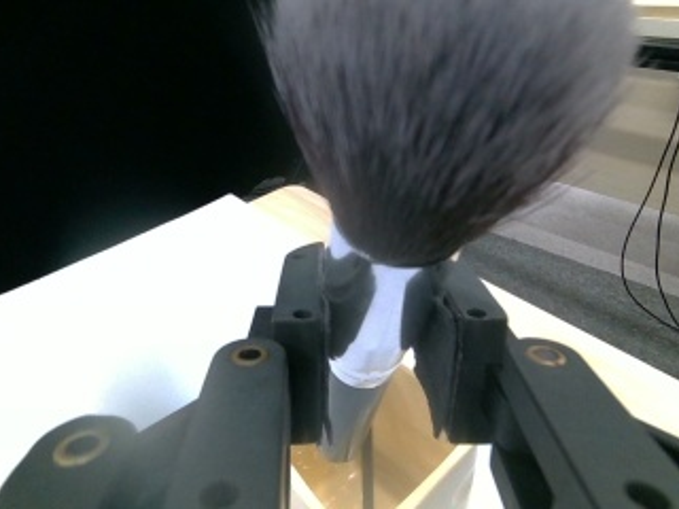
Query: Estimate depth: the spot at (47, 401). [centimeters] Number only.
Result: 36.3
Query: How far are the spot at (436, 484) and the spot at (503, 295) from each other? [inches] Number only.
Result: 11.7
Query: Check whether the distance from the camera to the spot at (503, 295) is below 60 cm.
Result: Yes.
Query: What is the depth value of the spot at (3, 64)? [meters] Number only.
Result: 0.762
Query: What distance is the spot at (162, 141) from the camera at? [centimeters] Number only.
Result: 97.6
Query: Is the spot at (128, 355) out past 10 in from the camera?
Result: Yes.
